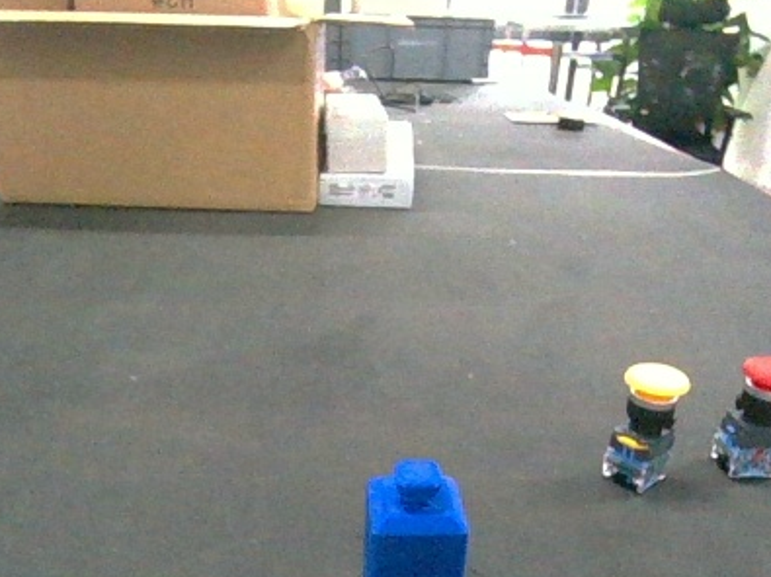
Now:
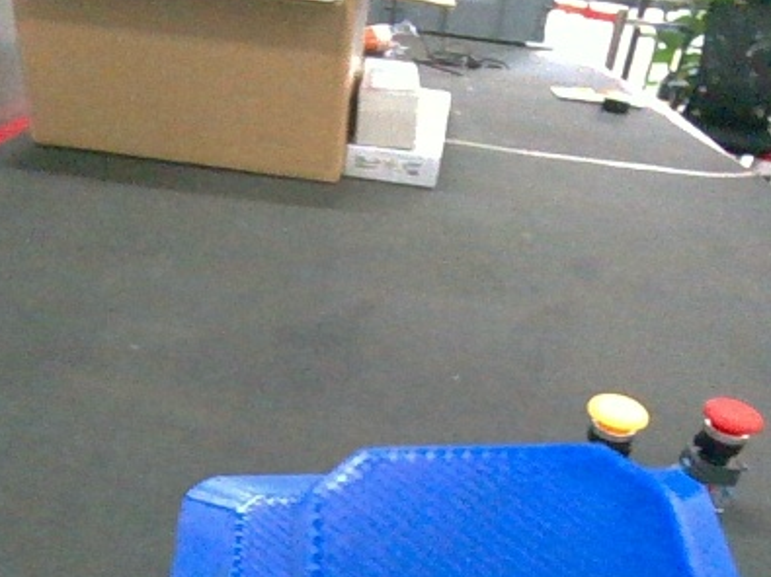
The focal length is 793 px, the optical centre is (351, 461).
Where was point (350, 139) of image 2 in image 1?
[322, 168]
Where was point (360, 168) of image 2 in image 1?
[334, 196]
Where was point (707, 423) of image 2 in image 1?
[749, 384]
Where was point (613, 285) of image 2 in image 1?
[608, 278]
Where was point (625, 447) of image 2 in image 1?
[669, 416]
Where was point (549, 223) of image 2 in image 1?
[531, 229]
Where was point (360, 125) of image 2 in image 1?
[330, 155]
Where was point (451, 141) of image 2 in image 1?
[419, 166]
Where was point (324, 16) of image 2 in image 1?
[288, 44]
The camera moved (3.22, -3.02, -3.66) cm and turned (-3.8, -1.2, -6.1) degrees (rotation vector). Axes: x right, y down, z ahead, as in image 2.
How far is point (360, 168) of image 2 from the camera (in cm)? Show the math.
Match in image 1: (334, 196)
Lens distortion: small
Without the rotation = (334, 196) rotated by (3.8, 1.2, 6.1) degrees = (382, 137)
Shift in y = 137 - 168 = -31 px
Pixels from centre = 137 - 461 = -324 px
Depth = (focal length * move down - pixels from centre * move ahead) / shift = (793 * (-3.02) - (-324) * (-3.66)) / (-31) = (-2394.86 - 1185.84) / (-31) = -3580.7 / (-31) = 115.5 cm
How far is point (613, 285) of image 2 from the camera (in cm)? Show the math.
Match in image 1: (608, 278)
Lens distortion: small
Without the rotation = (608, 278) rotated by (3.8, 1.2, 6.1) degrees = (652, 250)
Shift in x = 652 - 613 = 39 px
Pixels from centre = 652 - 351 = 301 px
Depth = (focal length * move right - pixels from centre * move ahead) / shift = (793 * 3.22 - 301 * (-3.66)) / 39 = (2553.46 - (-1101.66)) / 39 = 3655.12 / 39 = 93.7 cm
